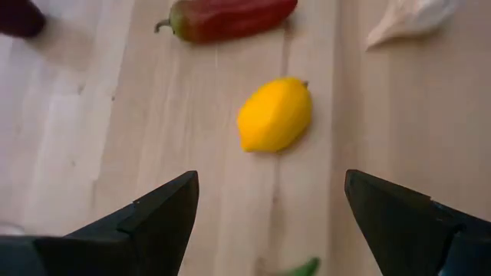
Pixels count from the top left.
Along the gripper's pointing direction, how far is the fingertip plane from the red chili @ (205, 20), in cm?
16.5 cm.

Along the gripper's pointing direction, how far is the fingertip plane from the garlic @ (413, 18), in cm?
11.3 cm.

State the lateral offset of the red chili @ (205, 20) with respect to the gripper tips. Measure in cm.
5.1 cm left.

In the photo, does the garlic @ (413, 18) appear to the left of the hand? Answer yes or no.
No.

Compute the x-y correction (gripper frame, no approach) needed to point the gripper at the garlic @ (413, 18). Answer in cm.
11.6 cm right; 7.9 cm up.

